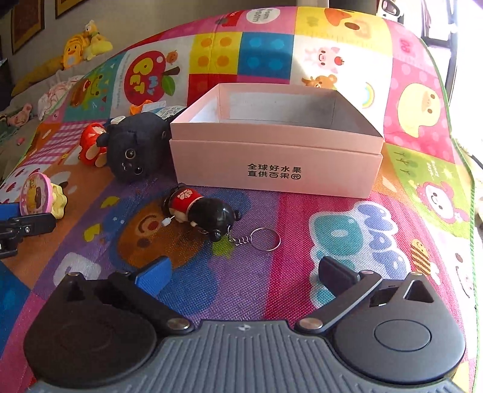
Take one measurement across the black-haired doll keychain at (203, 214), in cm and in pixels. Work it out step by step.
Physical span: about 10.3 cm
Opposite edges: (162, 201), (280, 238)
Span in pixels = sqrt((280 - 162)^2 + (238 - 201)^2) = 124 px
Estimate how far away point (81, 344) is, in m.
0.038
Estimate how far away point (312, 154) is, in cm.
18.9
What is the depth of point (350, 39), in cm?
31.0
